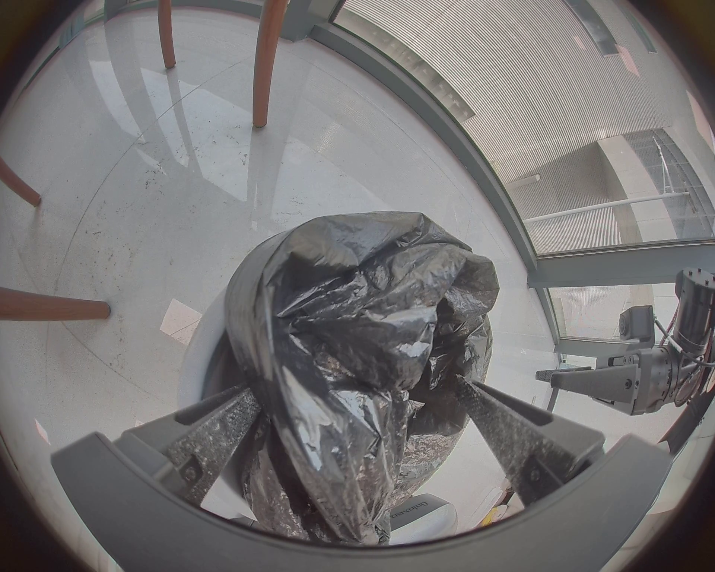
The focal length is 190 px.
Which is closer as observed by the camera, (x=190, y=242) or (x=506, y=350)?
(x=190, y=242)

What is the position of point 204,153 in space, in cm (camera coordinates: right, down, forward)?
(-23.5, -20.7, 21.0)

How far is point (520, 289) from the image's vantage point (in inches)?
28.44

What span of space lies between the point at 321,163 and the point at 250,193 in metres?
0.14

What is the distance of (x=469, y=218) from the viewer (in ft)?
1.72

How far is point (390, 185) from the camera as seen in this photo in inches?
15.03

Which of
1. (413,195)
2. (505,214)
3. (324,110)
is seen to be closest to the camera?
(324,110)

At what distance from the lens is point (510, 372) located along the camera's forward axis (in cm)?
70.1

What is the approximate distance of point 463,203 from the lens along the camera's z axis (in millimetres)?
511

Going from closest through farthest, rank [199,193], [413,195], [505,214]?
1. [199,193]
2. [413,195]
3. [505,214]

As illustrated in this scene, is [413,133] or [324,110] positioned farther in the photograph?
[413,133]

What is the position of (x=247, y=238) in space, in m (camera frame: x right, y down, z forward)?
(-0.164, -0.073, 0.261)

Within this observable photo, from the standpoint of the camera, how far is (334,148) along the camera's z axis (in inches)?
12.53

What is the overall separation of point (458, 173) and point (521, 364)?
3.164 feet

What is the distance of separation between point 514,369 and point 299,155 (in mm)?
1151

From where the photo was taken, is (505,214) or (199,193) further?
(505,214)

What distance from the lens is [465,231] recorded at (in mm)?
511

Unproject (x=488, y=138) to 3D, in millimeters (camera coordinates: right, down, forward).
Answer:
(424, -479, 447)

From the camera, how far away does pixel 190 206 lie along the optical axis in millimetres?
216

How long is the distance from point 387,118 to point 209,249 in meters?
0.49

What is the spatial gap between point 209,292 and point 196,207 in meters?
0.13

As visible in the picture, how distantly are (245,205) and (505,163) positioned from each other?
2.547 ft

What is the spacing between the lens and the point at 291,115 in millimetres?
274
